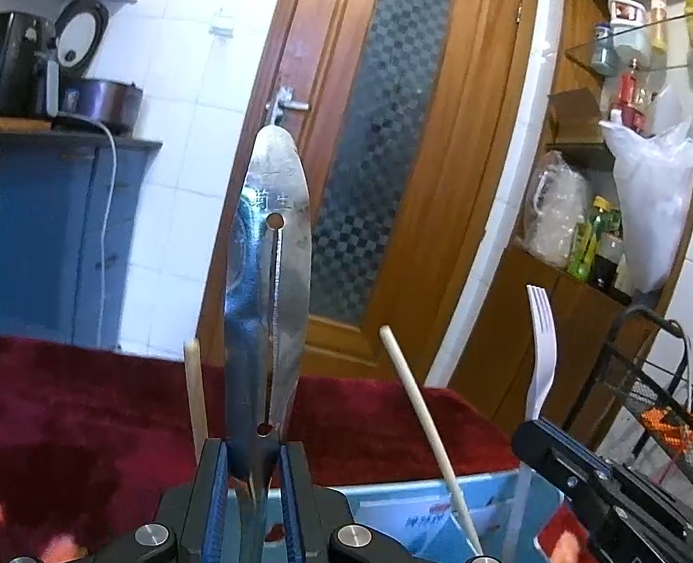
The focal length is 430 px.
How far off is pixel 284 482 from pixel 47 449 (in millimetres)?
229

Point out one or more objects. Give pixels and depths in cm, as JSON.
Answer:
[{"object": "blue caddy", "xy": [413, 516], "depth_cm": 17.1}, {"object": "steel knife", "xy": [268, 311], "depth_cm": 9.9}]

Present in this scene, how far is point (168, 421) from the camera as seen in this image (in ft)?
0.997

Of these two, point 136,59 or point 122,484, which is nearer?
point 122,484

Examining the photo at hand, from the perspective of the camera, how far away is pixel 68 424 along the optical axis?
0.250 metres

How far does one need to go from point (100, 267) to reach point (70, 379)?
94.7cm

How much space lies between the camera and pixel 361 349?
59.78 inches

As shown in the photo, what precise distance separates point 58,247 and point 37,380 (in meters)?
0.695

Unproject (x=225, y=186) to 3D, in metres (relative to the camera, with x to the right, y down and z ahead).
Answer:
(-0.383, -0.318, 1.346)

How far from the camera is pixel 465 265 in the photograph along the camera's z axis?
148.1cm

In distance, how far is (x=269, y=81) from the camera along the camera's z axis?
4.109 ft

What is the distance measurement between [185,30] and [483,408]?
151.2cm

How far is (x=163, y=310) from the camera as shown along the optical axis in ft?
4.684

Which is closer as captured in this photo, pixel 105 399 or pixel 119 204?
pixel 105 399

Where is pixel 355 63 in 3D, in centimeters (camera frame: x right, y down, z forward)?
(6.0, -70.6, 126.5)

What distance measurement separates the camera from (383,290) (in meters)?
1.478

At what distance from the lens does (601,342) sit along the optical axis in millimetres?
823

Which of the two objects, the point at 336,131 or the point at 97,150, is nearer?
the point at 97,150
